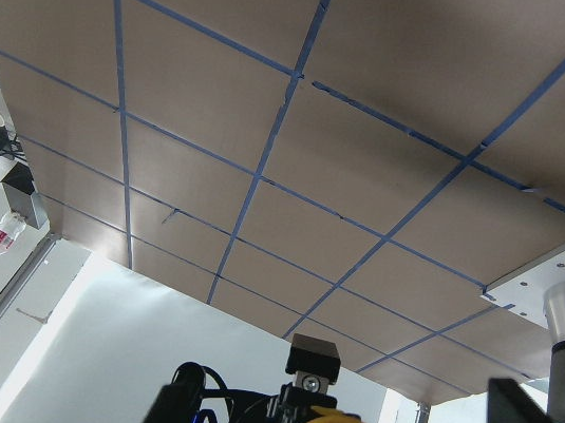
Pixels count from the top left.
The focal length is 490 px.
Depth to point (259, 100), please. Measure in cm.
about 66.1 centimeters
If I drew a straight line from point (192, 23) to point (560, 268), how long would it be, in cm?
about 59.3 centimeters
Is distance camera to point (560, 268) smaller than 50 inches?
yep
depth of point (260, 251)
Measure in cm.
about 102.0 centimeters
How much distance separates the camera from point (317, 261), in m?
about 0.967 meters
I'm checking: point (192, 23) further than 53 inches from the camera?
nope
